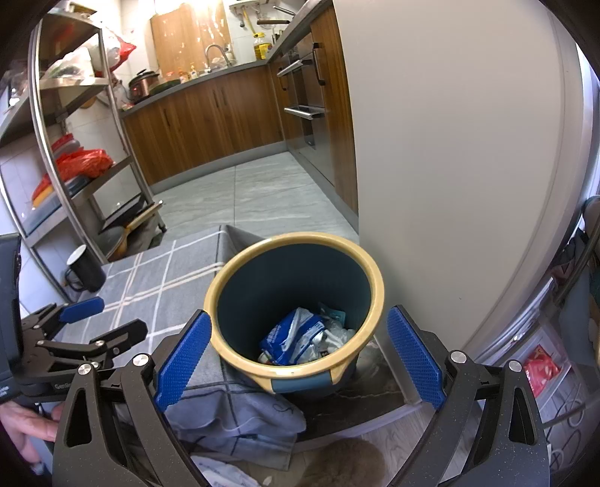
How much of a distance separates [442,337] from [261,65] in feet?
6.113

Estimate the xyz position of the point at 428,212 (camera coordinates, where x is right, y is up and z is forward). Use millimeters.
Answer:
(134, 37, 214)

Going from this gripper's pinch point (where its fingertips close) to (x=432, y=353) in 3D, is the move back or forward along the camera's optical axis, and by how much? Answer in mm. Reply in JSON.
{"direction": "back", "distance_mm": 58}

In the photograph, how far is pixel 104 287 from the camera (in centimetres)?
45.2

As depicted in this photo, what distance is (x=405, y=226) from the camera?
0.878ft

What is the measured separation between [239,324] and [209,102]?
167.2 centimetres

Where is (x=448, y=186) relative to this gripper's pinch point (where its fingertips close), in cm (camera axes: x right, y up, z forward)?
(13.2, 9.2, 4.4)

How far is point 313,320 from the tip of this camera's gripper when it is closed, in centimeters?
34.3

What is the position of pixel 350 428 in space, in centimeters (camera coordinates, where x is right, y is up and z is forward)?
(9.8, -35.5, 34.4)

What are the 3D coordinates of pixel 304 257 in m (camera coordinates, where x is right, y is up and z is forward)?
(0.007, -0.019, 0.425)

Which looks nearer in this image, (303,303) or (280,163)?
(303,303)

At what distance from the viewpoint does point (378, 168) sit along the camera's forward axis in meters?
0.289

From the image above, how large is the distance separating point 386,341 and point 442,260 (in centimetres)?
29.2

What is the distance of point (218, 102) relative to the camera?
1.395 m

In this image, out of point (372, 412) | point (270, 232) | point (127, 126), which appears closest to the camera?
point (372, 412)

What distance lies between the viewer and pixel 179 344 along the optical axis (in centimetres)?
8.0

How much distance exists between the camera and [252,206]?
1.122m

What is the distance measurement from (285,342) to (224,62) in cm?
230.5

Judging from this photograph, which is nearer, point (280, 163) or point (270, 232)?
point (270, 232)

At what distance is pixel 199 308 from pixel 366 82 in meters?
0.423

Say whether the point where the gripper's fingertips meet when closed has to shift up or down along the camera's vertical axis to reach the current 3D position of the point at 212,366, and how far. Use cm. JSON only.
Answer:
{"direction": "down", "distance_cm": 12.6}

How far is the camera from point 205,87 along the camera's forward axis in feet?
4.233

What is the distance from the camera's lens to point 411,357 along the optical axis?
8.2 centimetres

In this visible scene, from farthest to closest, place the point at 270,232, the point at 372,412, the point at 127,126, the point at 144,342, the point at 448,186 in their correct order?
the point at 127,126
the point at 270,232
the point at 372,412
the point at 144,342
the point at 448,186

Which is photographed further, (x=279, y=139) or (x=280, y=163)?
(x=279, y=139)

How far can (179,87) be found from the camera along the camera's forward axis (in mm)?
1222

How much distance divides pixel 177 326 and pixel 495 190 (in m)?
0.443
